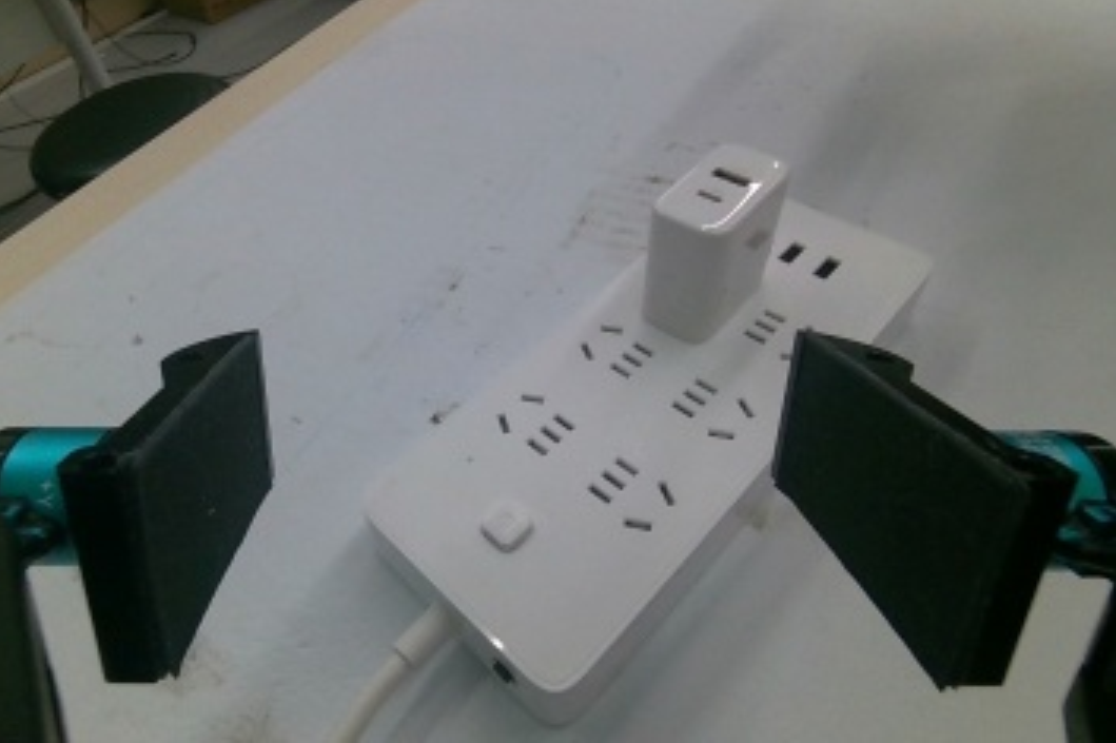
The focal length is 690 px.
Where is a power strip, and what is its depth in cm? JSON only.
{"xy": [558, 513], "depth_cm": 20.2}
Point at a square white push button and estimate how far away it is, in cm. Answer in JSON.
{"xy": [504, 529], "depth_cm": 19.9}
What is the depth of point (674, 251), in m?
0.22
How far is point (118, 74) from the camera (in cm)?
224.9
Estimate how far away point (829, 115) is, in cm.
37.6
